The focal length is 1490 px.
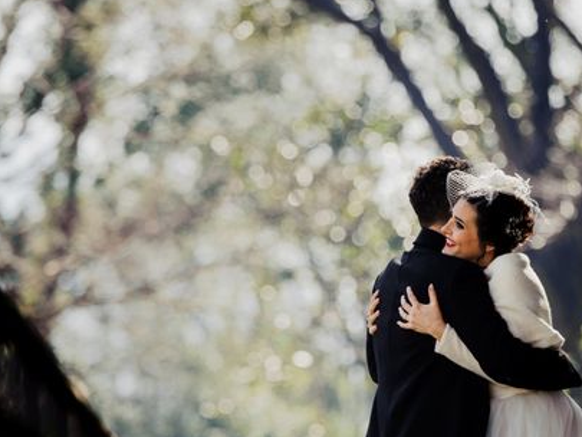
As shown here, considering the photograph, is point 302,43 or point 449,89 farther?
point 302,43

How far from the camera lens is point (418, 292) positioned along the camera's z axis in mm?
5772

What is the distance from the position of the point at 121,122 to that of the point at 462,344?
2946cm

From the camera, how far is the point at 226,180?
36009mm

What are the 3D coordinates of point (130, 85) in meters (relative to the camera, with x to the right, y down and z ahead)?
(-3.15, -2.60, 29.28)

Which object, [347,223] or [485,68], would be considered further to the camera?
[347,223]

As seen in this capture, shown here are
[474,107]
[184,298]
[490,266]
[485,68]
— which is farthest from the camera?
[184,298]

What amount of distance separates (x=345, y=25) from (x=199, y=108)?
1629 cm

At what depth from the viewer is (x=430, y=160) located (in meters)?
6.02

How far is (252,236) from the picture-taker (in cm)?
3865

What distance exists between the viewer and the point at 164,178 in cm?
3701

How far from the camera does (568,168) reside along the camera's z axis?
2040 centimetres

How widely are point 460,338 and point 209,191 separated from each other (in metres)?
30.1

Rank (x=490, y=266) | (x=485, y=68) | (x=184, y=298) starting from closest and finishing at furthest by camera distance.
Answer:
1. (x=490, y=266)
2. (x=485, y=68)
3. (x=184, y=298)

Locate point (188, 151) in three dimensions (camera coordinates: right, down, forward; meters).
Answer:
(-2.66, -1.74, 38.93)

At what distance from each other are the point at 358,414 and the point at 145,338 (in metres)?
12.8

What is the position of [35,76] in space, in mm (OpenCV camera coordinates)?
(-4485, -2480, 26255)

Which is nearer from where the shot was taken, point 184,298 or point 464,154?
point 464,154

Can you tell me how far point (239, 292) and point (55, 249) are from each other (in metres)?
17.8

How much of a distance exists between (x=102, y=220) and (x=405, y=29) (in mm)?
12997

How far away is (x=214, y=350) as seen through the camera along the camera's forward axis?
2037 inches

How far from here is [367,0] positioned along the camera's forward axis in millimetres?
20714

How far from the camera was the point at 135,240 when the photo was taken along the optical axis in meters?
32.3
